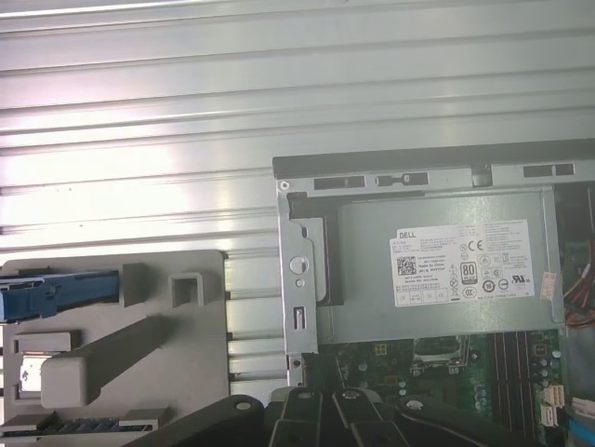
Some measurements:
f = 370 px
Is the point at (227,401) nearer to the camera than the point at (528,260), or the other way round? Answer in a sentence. Looking at the point at (528,260) and the point at (227,401), the camera sits closer to the point at (227,401).
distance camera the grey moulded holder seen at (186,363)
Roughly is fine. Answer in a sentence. From the lens, the grey moulded holder seen at (186,363) is about 0.35 meters away.
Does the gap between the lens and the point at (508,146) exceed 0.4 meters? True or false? False
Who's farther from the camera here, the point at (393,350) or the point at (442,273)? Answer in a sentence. Looking at the point at (393,350) and the point at (442,273), the one further back is the point at (393,350).
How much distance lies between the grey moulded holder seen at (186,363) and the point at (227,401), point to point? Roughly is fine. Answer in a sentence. Taking depth into account, the grey moulded holder seen at (186,363) and the point at (227,401) are 0.27 meters apart.
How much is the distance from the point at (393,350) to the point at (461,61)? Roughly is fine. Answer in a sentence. Measured in 3D, the distance from the point at (393,350) to the point at (461,61) is 0.29 meters.
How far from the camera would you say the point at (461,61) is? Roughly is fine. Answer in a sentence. From the lens, the point at (461,61) is about 0.37 meters away.
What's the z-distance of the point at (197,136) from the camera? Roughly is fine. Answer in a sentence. The range from the camera to the point at (197,136) is 0.37 meters.
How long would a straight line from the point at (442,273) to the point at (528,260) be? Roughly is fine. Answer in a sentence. As the crow flies, the point at (442,273) to the point at (528,260) is 0.05 meters.
